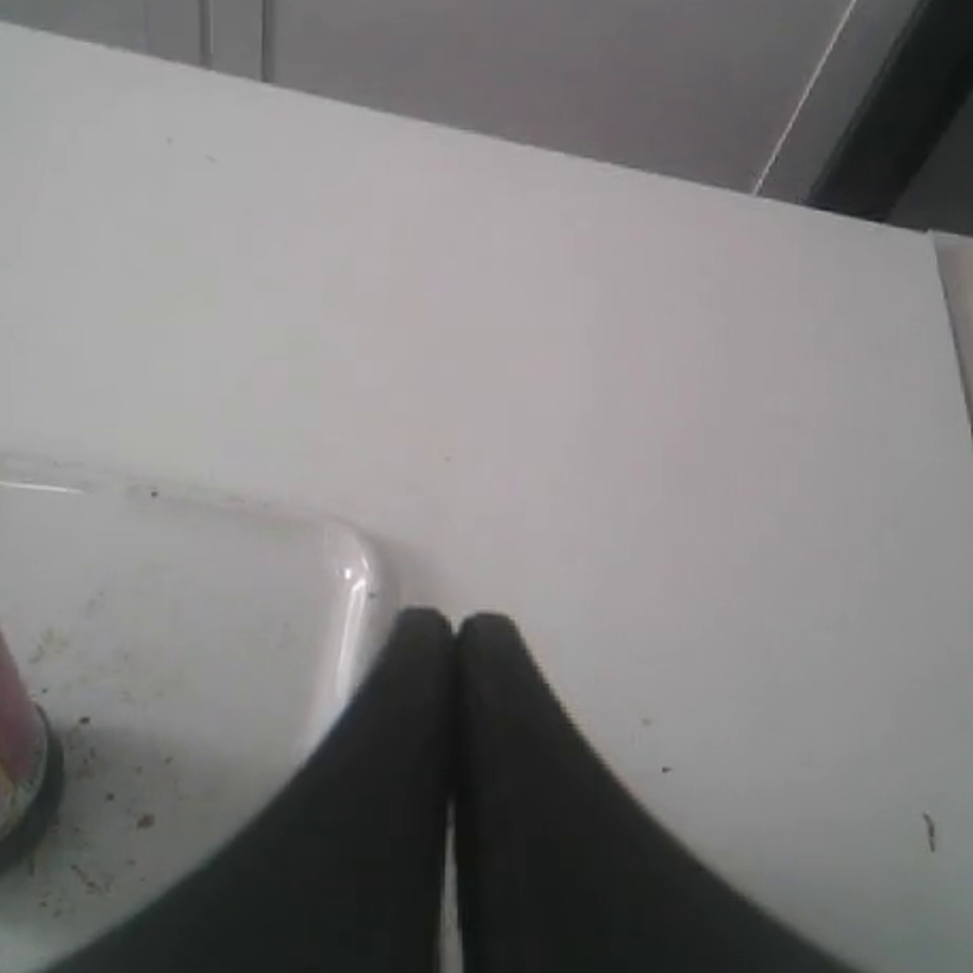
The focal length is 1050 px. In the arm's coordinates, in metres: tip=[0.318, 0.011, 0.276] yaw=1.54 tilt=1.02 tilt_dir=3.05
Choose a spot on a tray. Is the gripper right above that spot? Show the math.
Tray: pixel (194, 631)
Where the gripper would land: below the image
Offset right in the image: about -0.070 m
Offset up in the image: about 0.137 m
Image right, in the arm's axes = (cos(yaw), sin(yaw)) = (cos(1.54), sin(1.54)) = (0.031, 1.000)
Image up, in the arm's axes = (-sin(yaw), cos(yaw)) = (-1.000, 0.031)
Move = offset right * image right + offset up * image up = -0.070 * (0.031, 1.000) + 0.137 * (-1.000, 0.031) = (-0.139, -0.066) m
Goal = tip + move = (0.318, 0.011) + (-0.139, -0.066) = (0.179, -0.055) m
Distance to move = sqrt((-0.139)^2 + (-0.066)^2) = 0.154 m
Lined up (within 0.02 m)? 0.154 >= 0.02, so no
